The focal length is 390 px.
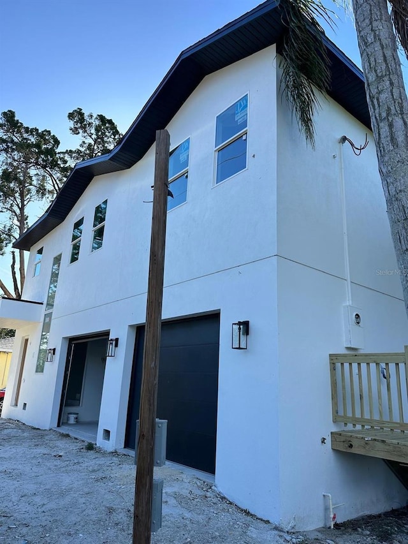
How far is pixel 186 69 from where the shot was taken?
22.0ft

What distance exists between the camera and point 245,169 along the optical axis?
18.0 ft

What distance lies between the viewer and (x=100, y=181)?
10.2 meters

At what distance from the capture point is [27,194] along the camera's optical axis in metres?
18.1

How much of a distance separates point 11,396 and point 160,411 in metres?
9.14

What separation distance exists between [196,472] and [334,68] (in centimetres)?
621

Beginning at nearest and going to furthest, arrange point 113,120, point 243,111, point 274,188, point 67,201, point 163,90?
point 274,188 → point 243,111 → point 163,90 → point 67,201 → point 113,120

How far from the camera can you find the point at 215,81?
666cm

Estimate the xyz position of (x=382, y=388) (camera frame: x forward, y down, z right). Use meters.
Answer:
(5.70, 1.69, 2.61)

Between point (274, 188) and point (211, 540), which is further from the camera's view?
point (274, 188)

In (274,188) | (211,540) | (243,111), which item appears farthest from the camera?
(243,111)

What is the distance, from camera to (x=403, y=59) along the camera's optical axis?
4738 millimetres

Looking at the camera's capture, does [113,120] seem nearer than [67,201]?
No

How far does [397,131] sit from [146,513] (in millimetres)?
3607

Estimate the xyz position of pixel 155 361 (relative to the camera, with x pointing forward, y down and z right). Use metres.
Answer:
(2.47, 0.57, -0.30)

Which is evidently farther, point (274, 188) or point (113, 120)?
point (113, 120)

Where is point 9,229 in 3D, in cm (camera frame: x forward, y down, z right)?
(1836, -201, -912)

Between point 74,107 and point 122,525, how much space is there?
61.9 ft

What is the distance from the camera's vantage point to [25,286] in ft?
47.4

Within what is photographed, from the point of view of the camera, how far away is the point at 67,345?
33.8 feet

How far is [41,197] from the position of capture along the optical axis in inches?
725

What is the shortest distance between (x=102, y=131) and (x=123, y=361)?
14.7m

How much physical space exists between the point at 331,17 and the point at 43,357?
10.7 m
